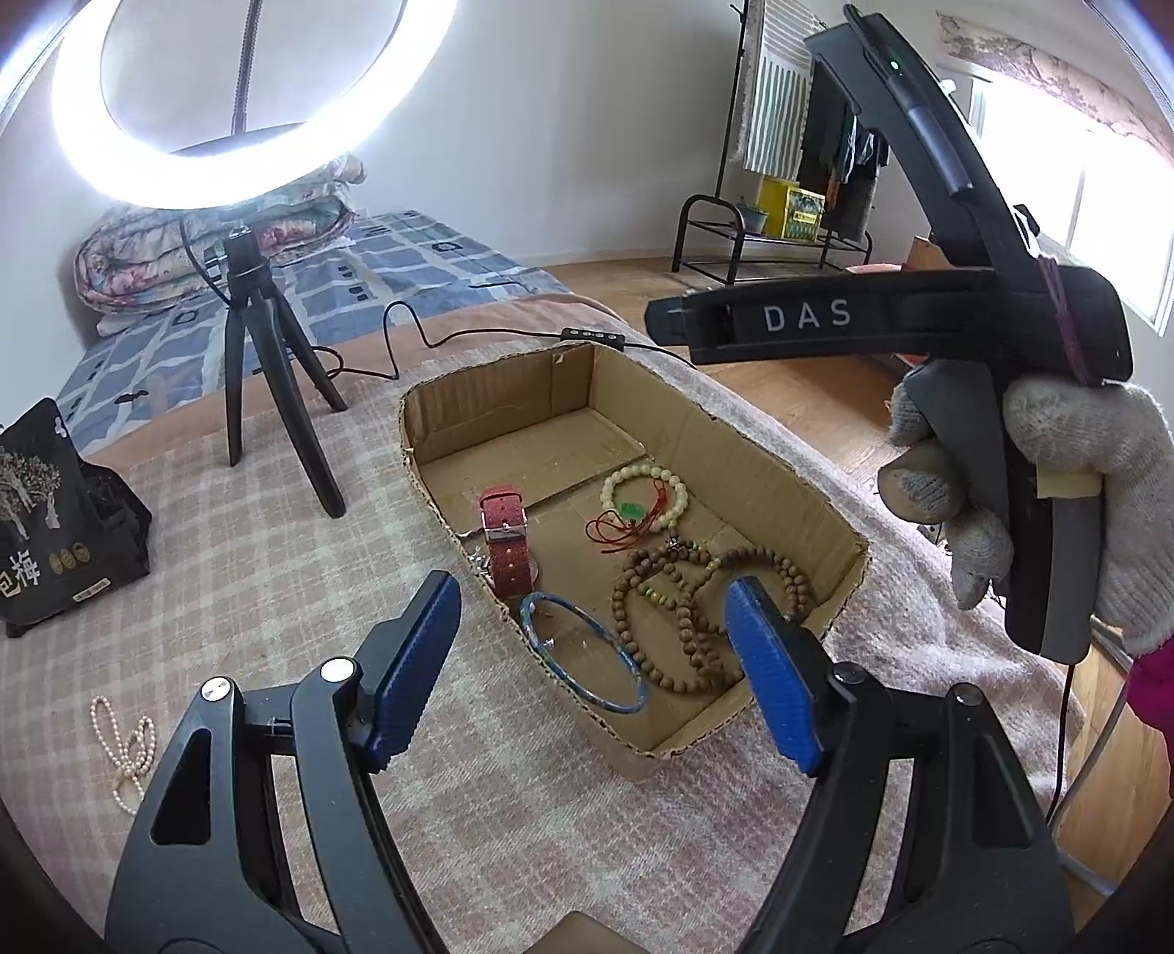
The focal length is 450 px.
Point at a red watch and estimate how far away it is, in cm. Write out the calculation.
Location: (503, 518)
Opposite edges: (499, 486), (514, 597)
Span in pixels = sqrt((514 - 499)^2 + (597 - 486)^2) = 112 px
Actual span: about 5.4 cm
Depth = focal length * actual span / span in pixels = 450 * 5.4 / 112 = 21.7 cm
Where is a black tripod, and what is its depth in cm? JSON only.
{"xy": [258, 306], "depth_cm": 22.0}
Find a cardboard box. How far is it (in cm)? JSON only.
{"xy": [544, 422], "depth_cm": 35.9}
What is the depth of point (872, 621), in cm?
24.1
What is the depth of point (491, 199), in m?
1.458
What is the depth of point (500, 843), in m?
0.140
